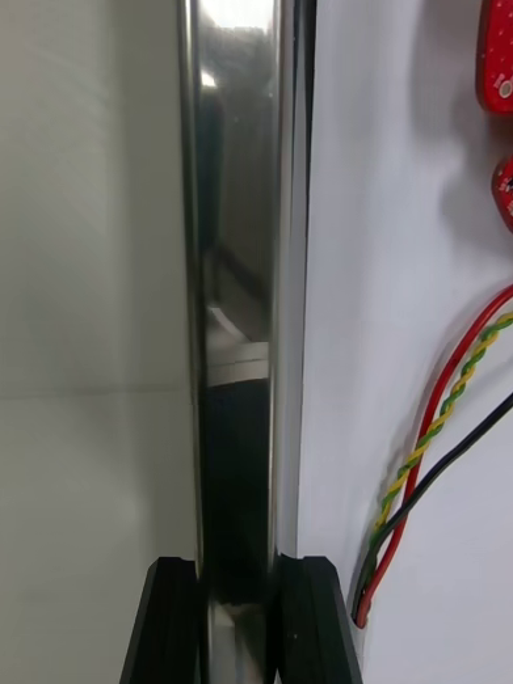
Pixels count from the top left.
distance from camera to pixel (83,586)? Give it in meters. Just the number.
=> 0.131
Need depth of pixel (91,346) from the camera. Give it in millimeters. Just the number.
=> 109
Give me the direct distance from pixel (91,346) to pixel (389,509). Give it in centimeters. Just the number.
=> 8.5
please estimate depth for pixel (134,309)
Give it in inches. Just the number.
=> 4.2
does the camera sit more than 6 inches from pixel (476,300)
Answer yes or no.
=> No
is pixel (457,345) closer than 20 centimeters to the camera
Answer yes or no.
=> Yes
